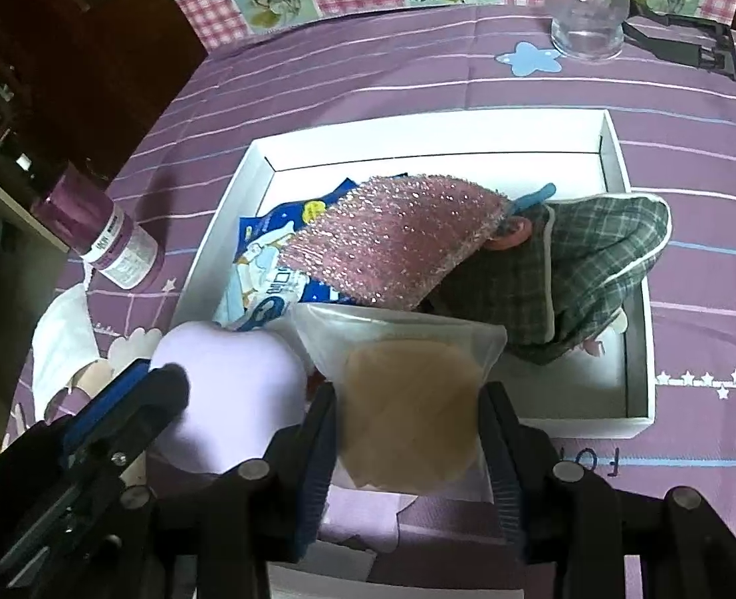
farther of pixel (474, 92) and pixel (174, 414) - pixel (474, 92)
farther of pixel (92, 426) and pixel (597, 140) - pixel (597, 140)
farther of pixel (431, 598) and pixel (688, 189) - pixel (688, 189)
pixel (94, 381) depth value - 309mm
distance between pixel (174, 414) and pixel (688, 189) - 313mm
pixel (597, 140) distance from pixel (94, 381) - 452mm
Distance (pixel (431, 598), pixel (92, 426)) - 144mm
